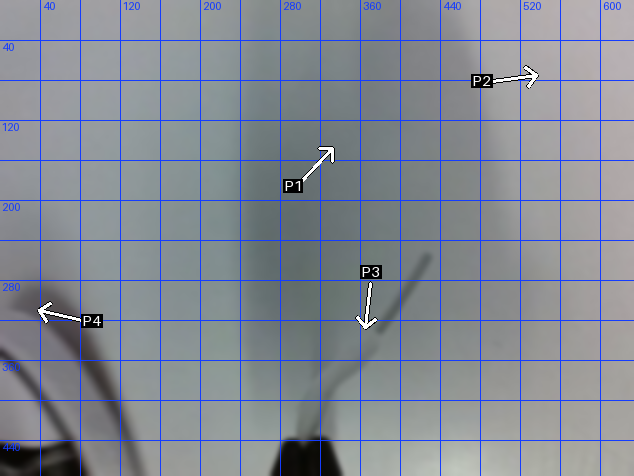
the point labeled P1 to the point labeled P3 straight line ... 6.3 cm
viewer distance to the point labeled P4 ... 19.5 cm
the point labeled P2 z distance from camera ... 14.1 cm
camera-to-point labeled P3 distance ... 15.5 cm
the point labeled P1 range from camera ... 15.9 cm
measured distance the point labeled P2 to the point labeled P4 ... 23.8 cm
